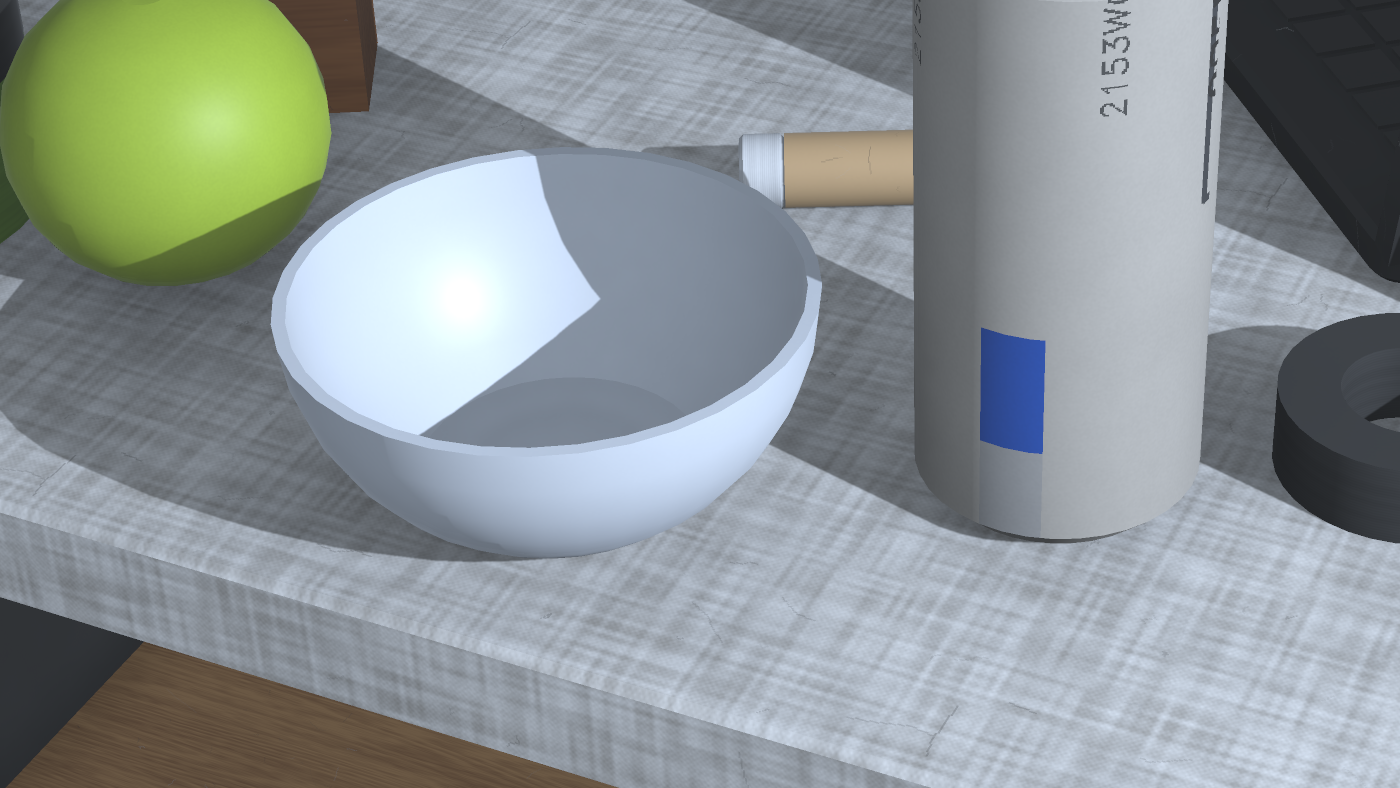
Compute the depth of the bowl at column 550, row 344 in camera coordinates. I need it in millimeters. Tell me briefly. -> Roughly 723 mm from the viewpoint.
Please determine how far apart the surface at column 694, row 677 and the bowl at column 550, row 344 are. I need it in millimeters. Answer in a sentence. -> It comes to 110 mm.
From where this photo was taken, how far away is the surface at column 933, row 179? I need it in millimeters. Tell me briefly. -> Depth: 633 mm.
